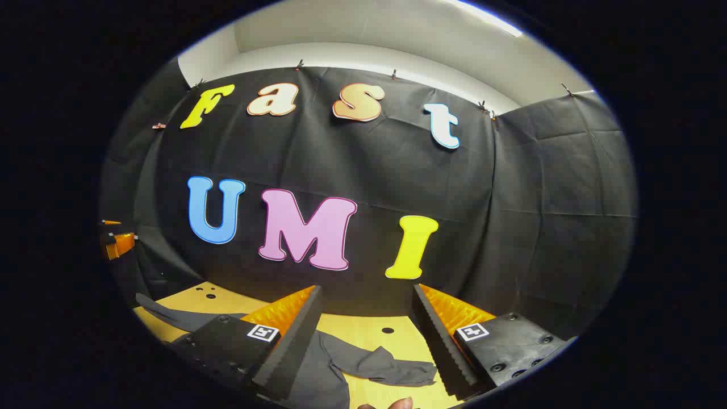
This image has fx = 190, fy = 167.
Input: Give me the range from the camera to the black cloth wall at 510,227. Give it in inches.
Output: 23.8
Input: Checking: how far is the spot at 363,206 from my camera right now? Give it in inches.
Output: 26.3
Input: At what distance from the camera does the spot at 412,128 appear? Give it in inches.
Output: 28.3
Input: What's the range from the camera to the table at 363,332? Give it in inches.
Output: 23.4
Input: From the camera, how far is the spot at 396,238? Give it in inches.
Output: 27.1
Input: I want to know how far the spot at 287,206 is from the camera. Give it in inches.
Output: 24.5
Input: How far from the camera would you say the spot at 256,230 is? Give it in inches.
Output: 24.0
